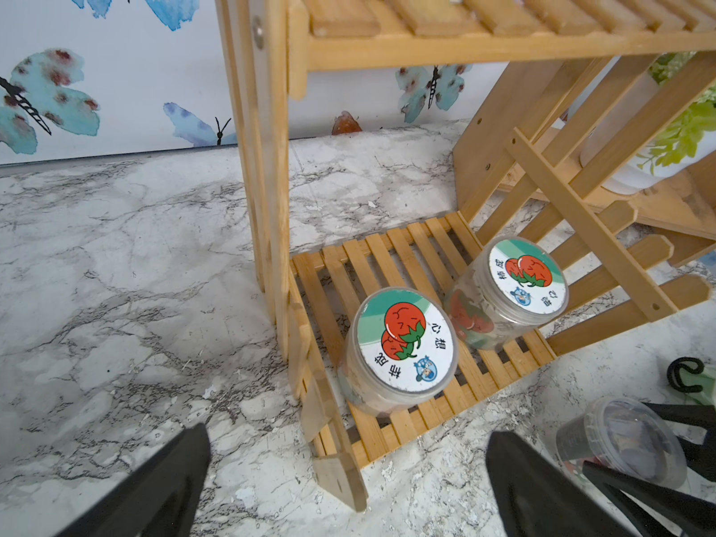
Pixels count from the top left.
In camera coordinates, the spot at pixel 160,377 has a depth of 0.271 m.
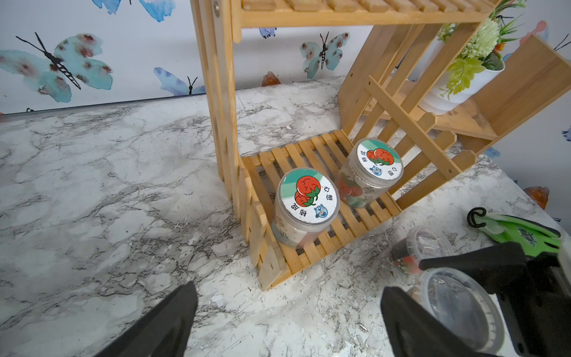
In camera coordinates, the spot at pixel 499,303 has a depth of 0.178 m.
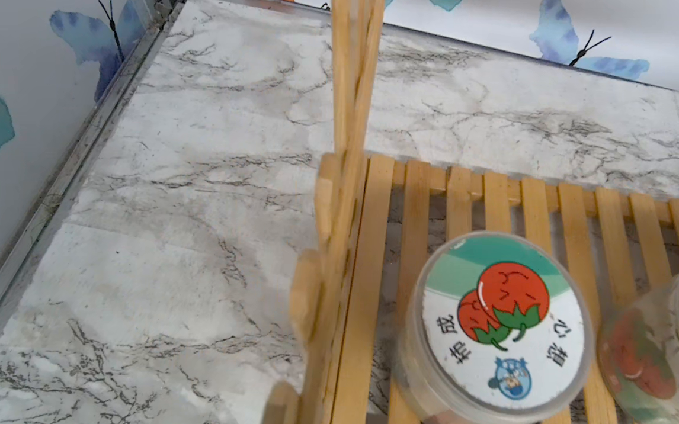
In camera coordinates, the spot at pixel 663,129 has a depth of 0.362 m.
